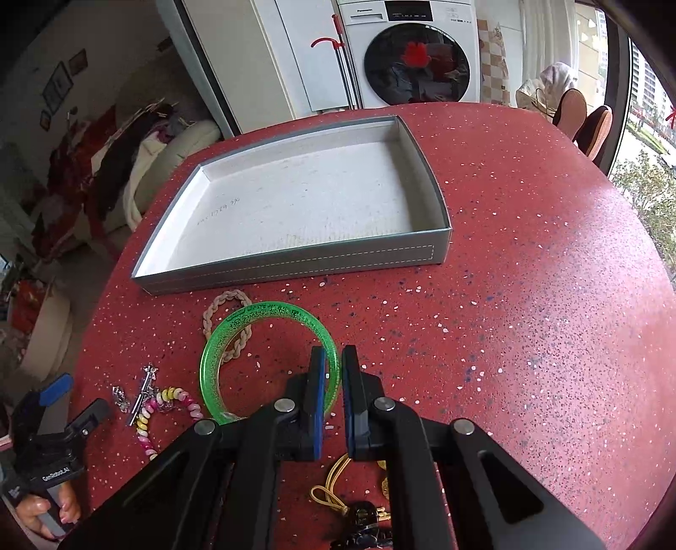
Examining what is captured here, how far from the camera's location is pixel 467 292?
0.162 m

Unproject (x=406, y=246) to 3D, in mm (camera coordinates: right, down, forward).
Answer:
(49, -27, 162)

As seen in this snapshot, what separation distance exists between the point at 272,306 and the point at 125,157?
121.7 cm

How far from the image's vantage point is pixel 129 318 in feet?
0.763

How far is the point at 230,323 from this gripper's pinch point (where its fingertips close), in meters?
0.060

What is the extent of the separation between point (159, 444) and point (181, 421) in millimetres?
34

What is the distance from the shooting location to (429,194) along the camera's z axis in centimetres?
19.0

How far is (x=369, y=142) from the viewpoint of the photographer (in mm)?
291

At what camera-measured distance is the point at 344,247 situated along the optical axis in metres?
0.165

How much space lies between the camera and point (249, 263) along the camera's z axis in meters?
0.181

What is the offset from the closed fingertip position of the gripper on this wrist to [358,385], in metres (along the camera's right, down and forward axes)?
(0.008, -0.004, -0.046)

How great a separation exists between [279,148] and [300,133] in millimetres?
36

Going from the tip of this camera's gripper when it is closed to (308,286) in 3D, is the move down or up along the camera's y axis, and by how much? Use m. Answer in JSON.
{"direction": "up", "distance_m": 0.038}

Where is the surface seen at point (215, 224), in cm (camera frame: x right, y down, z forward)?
(-13.0, -7.3, 26.7)

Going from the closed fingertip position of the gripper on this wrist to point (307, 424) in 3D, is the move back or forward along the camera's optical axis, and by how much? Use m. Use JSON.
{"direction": "back", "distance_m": 0.061}

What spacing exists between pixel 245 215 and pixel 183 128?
1041 mm

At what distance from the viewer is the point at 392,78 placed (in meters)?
0.872

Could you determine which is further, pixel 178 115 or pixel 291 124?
pixel 178 115

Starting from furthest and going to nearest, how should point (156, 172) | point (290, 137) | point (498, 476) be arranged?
point (156, 172)
point (290, 137)
point (498, 476)

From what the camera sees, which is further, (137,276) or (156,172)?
(156,172)

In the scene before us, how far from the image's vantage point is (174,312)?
215mm

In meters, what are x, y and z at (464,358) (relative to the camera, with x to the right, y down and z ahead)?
(0.081, 0.043, 0.139)

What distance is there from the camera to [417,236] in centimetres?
15.3

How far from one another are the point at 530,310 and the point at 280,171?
0.300 m

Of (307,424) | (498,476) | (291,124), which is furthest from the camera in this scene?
(291,124)

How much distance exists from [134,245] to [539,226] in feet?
1.701

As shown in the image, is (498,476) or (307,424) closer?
(498,476)
